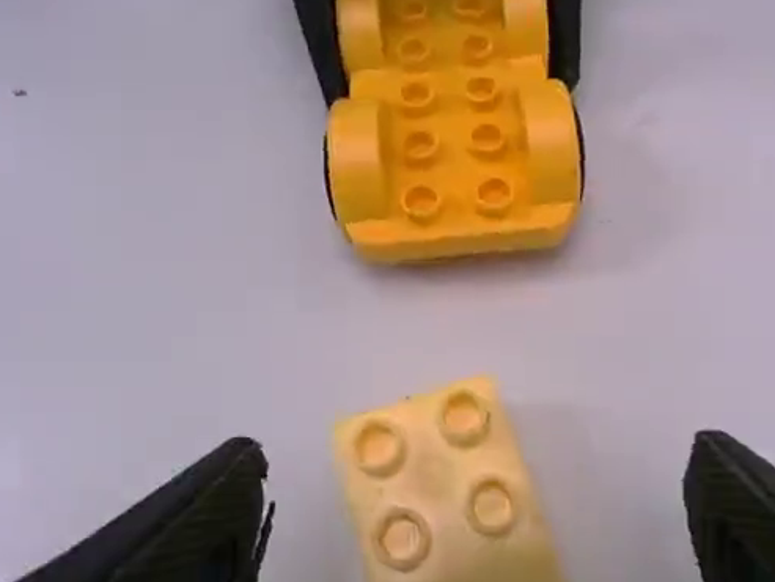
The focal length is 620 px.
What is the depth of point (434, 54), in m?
0.163
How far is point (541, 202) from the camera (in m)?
0.140
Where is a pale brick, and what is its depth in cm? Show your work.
Pixel: (450, 518)
Endpoints: (360, 545), (533, 491)
Span in pixels = √((533 - 360)² + (545 - 491)²) = 181 px
Real span ≈ 3.1 cm
Depth = focal length · real span / span in pixels = 620 · 3.1 / 181 = 10.6 cm
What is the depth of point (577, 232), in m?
0.160
